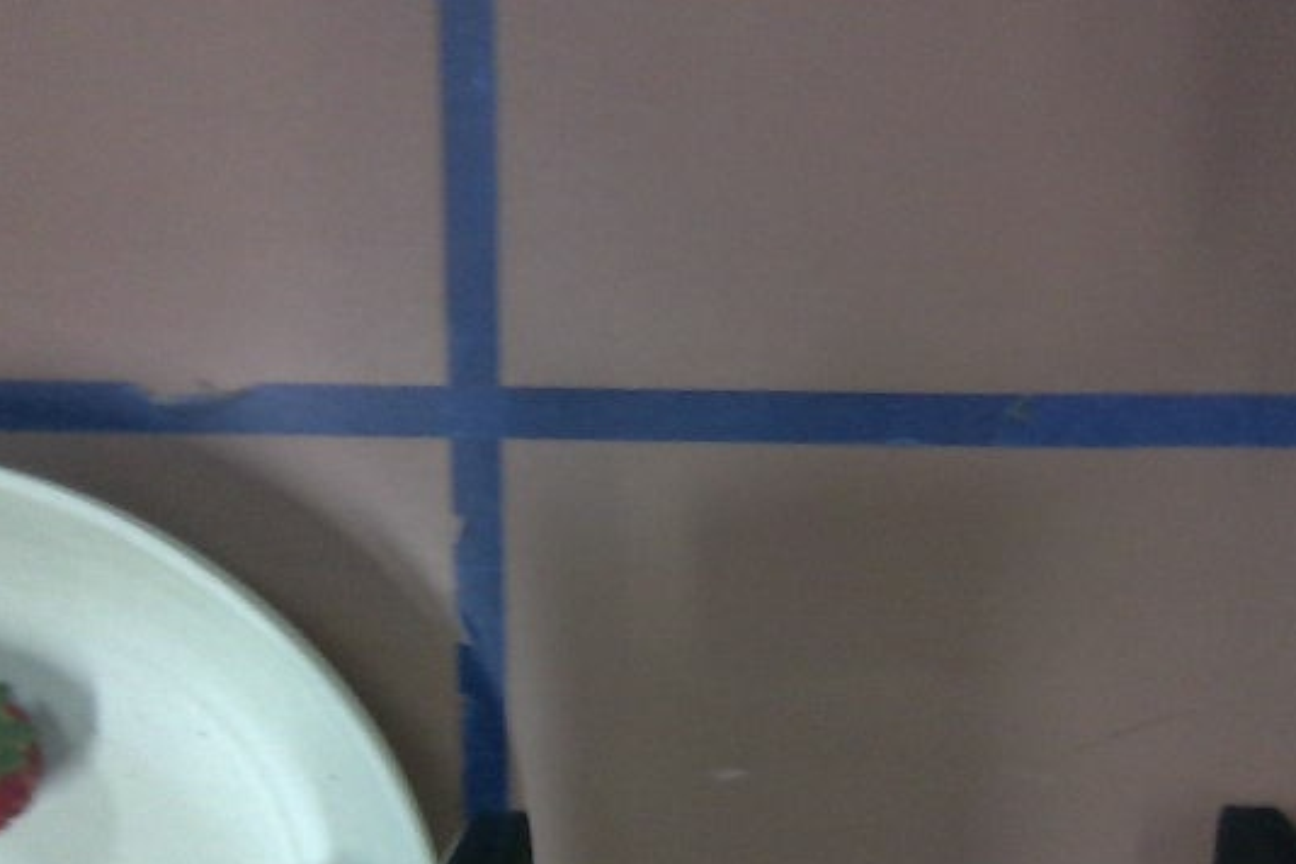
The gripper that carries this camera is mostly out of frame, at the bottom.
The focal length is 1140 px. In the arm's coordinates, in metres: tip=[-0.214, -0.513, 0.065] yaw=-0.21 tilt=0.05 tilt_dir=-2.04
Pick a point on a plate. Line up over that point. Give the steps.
Plate: pixel (190, 702)
Spot straight below the gripper: (859, 686)
Gap right in the picture ≈ -0.130 m
Gap up in the picture ≈ 0.000 m
Picture right, in the arm's axes = (cos(yaw), sin(yaw)) = (cos(-0.21), sin(-0.21)) = (0.978, -0.208)
Picture up, in the arm's axes = (-sin(yaw), cos(yaw)) = (0.208, 0.978)
Move = gap right · picture right + gap up · picture up = -0.130 · (0.978, -0.208) + 0.000 · (0.208, 0.978) = (-0.127, 0.027) m
Target = tip + move = (-0.214, -0.513) + (-0.127, 0.027) = (-0.341, -0.486) m
Distance to move = √((-0.127)² + 0.027²) = 0.130 m
Lined up before moving (within 0.02 m)? 0.130 ≥ 0.02, so no
